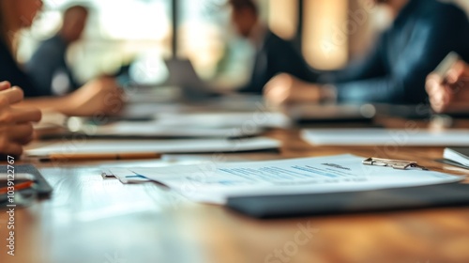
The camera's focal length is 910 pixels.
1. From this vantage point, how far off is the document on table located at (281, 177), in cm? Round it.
Looks like 81 centimetres.
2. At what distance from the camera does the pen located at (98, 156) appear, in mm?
Its depth is about 948 millimetres.
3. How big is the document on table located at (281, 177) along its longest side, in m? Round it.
0.31 metres end to end.
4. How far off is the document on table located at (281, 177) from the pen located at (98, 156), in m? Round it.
About 0.23 metres.
